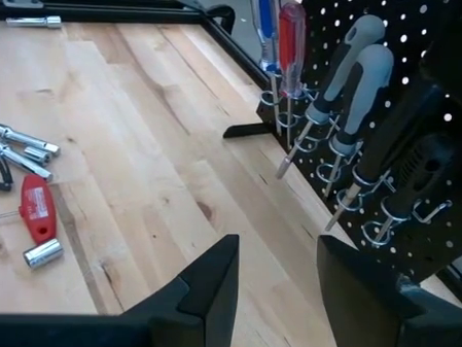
With the gripper as reference, the red handle at (36, 207) sits to the left.
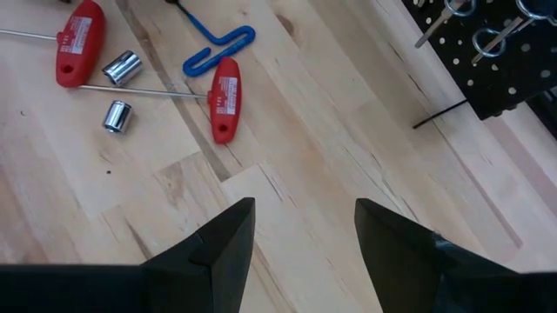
With the gripper as reference, the blue-ended hex key sits to the left.
